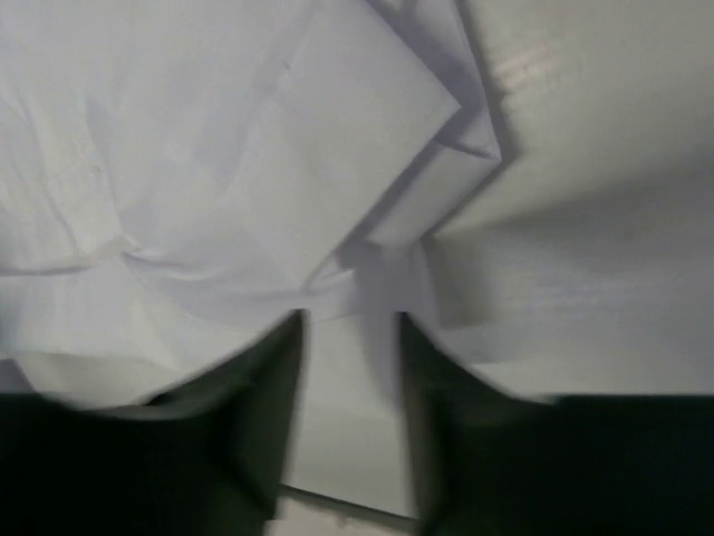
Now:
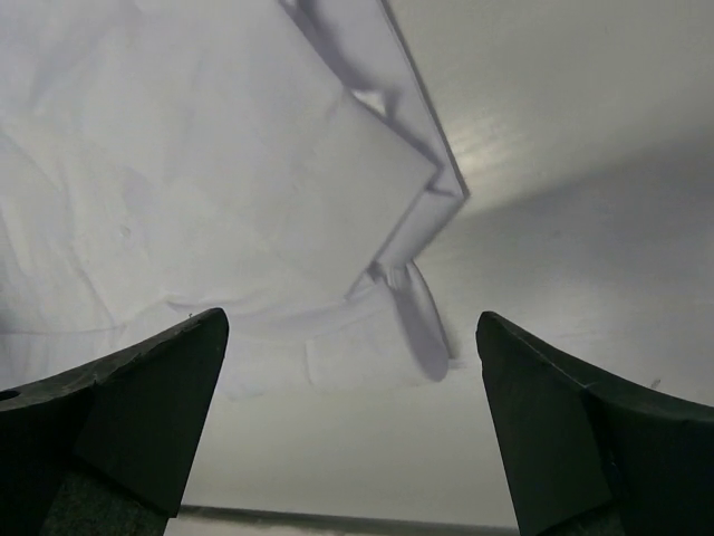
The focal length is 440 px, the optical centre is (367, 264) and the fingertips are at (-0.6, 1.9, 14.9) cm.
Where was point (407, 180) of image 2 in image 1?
[412, 119]
